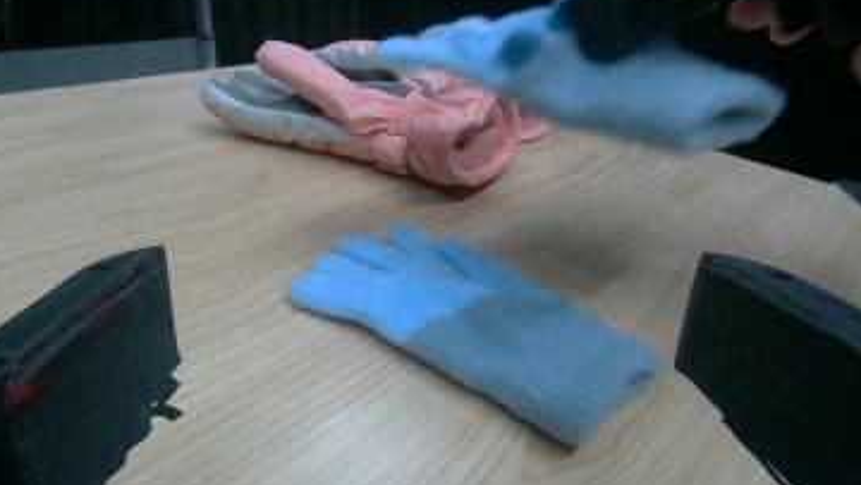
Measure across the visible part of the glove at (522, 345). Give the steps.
True size ≈ 12.9 cm
Opposite edges: (335, 250), (629, 400)
Size in the image = √((629 − 335)² + (400 − 250)²) = 330 px
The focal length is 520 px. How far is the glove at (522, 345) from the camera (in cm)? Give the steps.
Distance from the camera = focal length × true size / size in the image = 520 × 12.9 / 330 = 20.3 cm
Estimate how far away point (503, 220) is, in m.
0.284
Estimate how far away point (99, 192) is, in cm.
28.1
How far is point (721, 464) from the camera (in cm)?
15.8
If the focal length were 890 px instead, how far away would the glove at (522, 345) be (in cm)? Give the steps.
Distance from the camera = focal length × true size / size in the image = 890 × 12.9 / 330 = 34.8 cm
